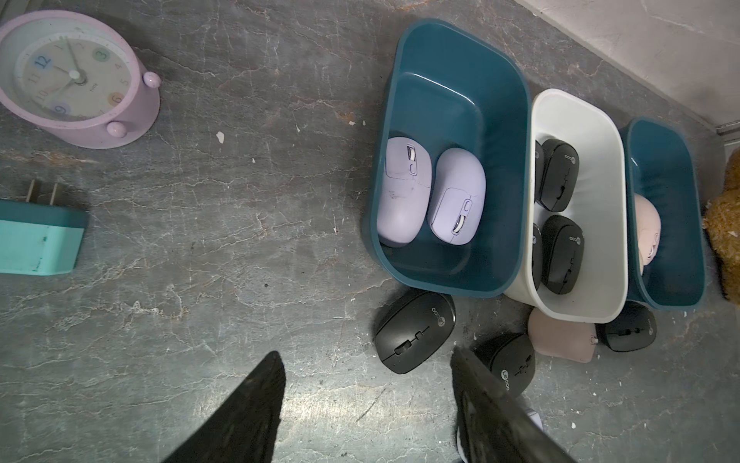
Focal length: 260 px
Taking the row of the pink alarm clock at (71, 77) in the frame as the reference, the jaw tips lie below it.
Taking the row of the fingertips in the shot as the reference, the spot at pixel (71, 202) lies above it.
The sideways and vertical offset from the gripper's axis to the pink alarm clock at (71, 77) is 22 cm to the left and 9 cm up.
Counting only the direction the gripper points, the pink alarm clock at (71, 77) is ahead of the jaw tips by 15 cm.
